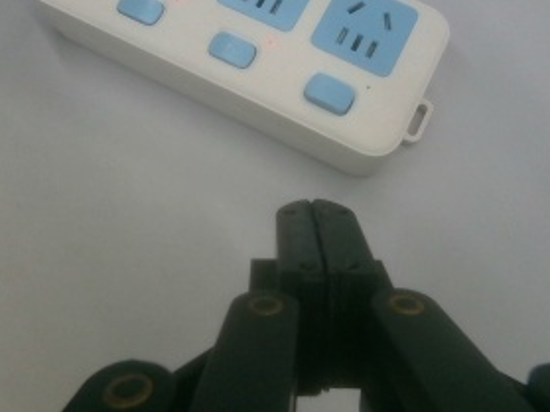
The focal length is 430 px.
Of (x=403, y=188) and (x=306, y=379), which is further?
(x=403, y=188)

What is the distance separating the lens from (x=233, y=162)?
0.627ft

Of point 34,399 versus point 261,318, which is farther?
point 34,399

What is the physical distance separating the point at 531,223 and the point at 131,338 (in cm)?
17.8

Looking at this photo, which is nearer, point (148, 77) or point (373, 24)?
point (373, 24)

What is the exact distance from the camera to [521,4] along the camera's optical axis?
210mm

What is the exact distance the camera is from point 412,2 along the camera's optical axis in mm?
175

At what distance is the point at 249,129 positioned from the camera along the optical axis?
0.637 feet

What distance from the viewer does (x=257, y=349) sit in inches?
2.44

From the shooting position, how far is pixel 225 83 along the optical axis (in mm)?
167

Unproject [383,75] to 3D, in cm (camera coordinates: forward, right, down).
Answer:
(16.7, 4.2, -5.1)

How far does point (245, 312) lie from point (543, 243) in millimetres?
168

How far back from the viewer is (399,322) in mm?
68

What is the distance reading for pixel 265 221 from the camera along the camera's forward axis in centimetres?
18.6

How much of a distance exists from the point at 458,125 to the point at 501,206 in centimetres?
4.1

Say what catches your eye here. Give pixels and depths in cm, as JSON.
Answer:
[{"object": "power strip", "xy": [251, 60], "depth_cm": 16.8}]

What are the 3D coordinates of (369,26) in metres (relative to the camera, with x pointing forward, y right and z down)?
(0.172, 0.038, -0.072)

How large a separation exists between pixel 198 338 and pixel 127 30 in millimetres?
128
